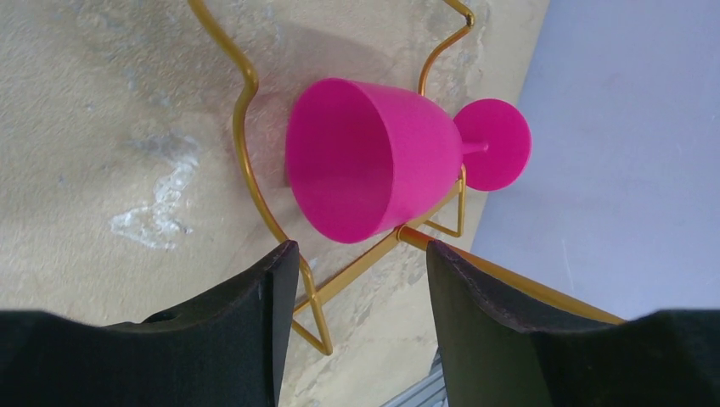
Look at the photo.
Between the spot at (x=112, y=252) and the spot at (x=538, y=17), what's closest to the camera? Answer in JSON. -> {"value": "spot at (x=112, y=252)"}
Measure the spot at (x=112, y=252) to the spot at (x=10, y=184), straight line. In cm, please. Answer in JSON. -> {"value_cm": 4.6}
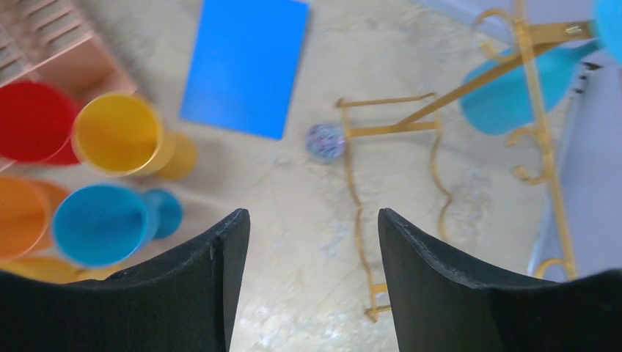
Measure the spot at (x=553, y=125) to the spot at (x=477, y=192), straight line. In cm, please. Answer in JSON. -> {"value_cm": 20.6}
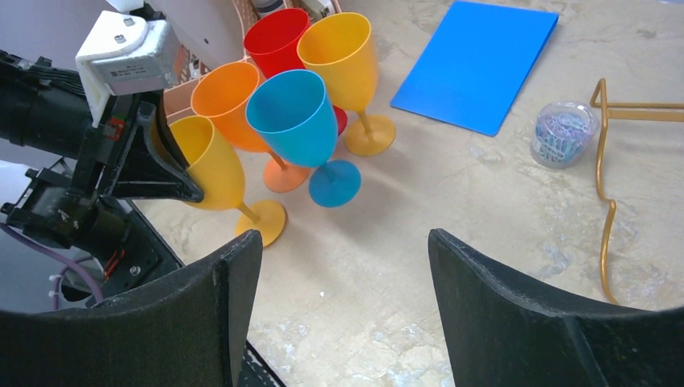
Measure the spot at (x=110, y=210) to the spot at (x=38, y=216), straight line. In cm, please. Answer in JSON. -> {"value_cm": 12.0}
